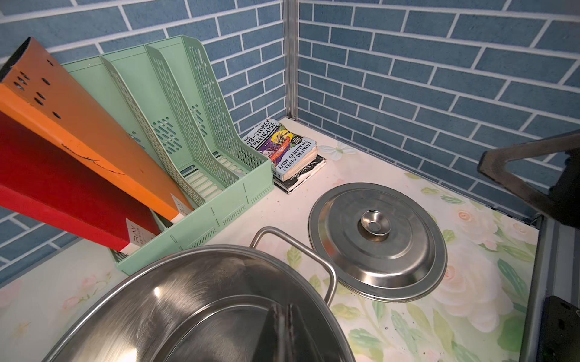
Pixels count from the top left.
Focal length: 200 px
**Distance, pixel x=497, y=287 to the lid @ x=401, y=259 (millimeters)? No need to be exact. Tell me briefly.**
161 mm

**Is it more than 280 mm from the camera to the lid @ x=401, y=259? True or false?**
true

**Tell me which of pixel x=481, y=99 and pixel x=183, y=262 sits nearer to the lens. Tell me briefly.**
Looks like pixel x=183, y=262.

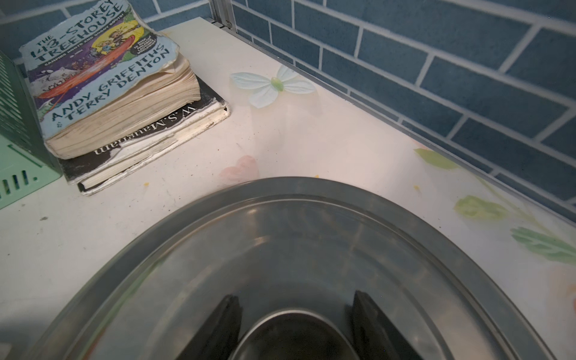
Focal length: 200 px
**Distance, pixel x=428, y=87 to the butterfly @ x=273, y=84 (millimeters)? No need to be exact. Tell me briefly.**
187 mm

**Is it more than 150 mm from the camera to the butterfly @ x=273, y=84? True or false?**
true

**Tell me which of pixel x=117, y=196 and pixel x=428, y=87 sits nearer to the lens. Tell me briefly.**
Looks like pixel x=117, y=196.

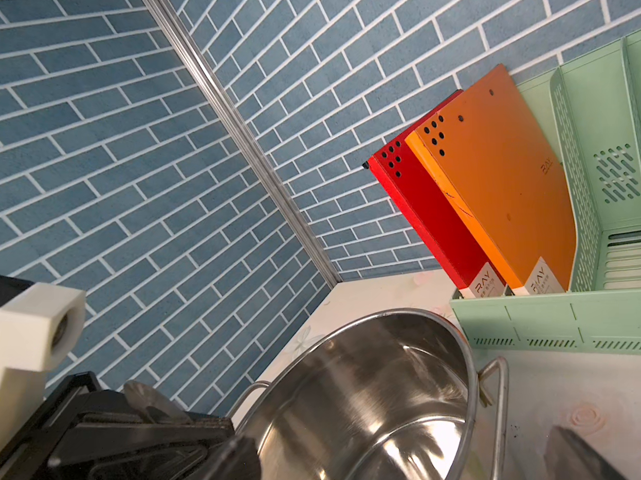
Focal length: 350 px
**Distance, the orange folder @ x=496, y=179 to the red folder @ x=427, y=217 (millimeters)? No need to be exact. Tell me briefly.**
95 mm

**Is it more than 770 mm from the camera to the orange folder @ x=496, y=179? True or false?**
false

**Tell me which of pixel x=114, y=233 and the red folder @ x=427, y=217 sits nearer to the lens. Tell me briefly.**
Looks like the red folder @ x=427, y=217.

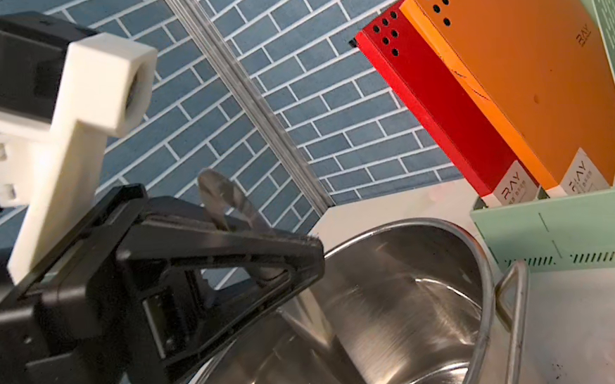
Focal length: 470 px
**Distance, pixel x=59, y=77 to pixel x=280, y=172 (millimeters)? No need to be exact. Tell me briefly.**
819 mm

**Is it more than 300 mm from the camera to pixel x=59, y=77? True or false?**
false

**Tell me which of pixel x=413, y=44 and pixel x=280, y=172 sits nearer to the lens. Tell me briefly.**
Looks like pixel x=413, y=44.

